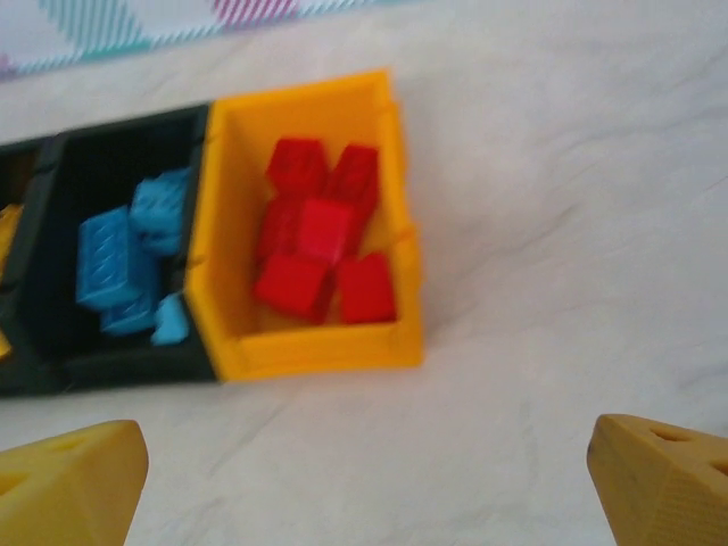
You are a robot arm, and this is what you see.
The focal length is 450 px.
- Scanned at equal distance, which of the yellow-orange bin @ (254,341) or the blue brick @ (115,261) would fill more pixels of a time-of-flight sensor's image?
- the yellow-orange bin
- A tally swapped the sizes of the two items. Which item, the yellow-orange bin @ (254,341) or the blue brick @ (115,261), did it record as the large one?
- the blue brick
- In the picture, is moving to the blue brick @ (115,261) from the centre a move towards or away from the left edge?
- towards
